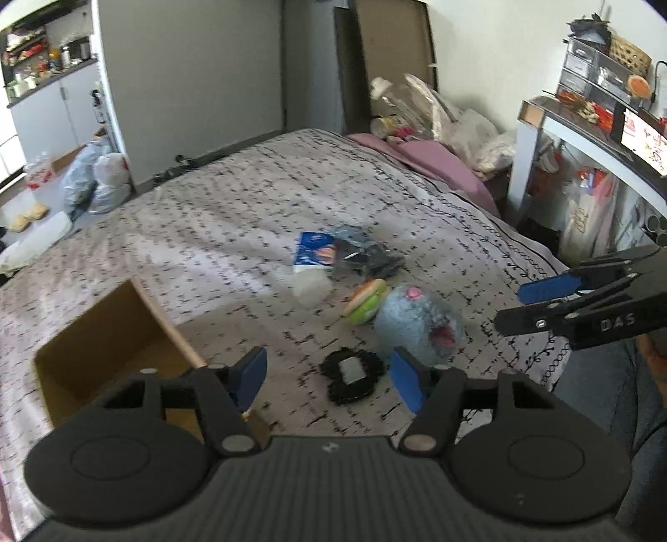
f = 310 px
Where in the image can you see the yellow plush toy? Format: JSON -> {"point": null}
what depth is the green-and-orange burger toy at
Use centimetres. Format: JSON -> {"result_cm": 31.5}
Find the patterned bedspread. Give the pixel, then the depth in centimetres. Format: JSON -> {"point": [234, 234], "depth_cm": 46.8}
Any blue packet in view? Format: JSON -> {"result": true}
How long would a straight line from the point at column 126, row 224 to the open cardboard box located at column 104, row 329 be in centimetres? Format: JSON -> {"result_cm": 31.2}
